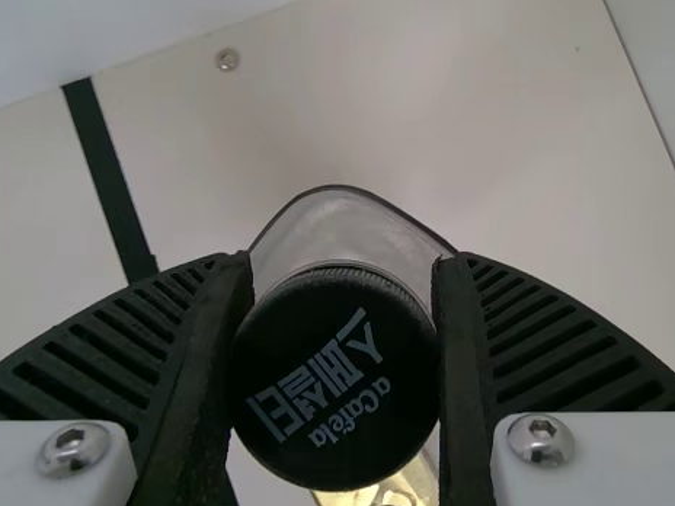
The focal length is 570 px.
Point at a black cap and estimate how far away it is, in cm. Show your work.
Location: (332, 390)
Opposite edges: (333, 268), (333, 489)
Span in pixels = 489 − 268 = 221 px
Real span ≈ 3.9 cm
Depth = focal length × real span ÷ span in pixels = 570 × 3.9 ÷ 221 = 10.1 cm
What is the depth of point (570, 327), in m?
0.089
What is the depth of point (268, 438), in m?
0.097
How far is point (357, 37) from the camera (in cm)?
33.9
